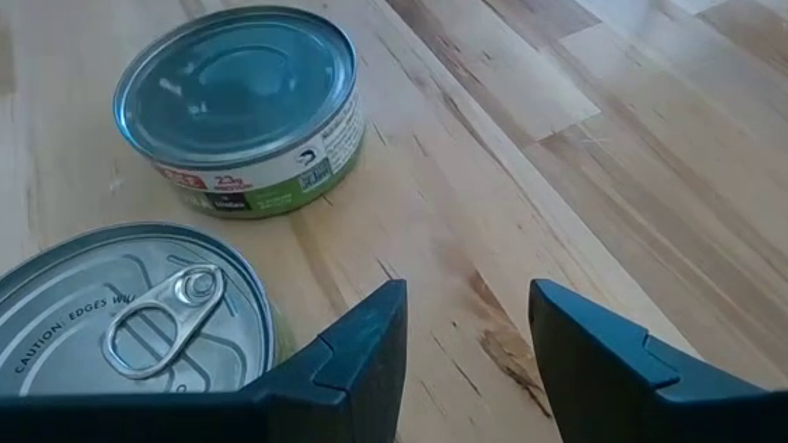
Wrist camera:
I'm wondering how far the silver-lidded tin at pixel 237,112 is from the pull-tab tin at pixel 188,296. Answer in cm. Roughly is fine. 7 cm
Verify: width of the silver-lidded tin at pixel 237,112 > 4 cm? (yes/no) yes
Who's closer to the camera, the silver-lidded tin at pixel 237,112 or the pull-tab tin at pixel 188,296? the pull-tab tin
